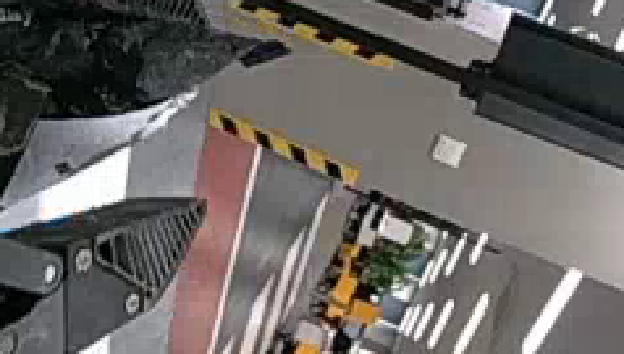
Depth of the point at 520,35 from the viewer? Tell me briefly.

Close to 1.54 m.

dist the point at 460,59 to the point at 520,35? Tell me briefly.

Looks like 0.82 m.

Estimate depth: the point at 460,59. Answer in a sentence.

It's roughly 2.35 m from the lens.

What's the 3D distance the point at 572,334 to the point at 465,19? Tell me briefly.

About 8.85 m.

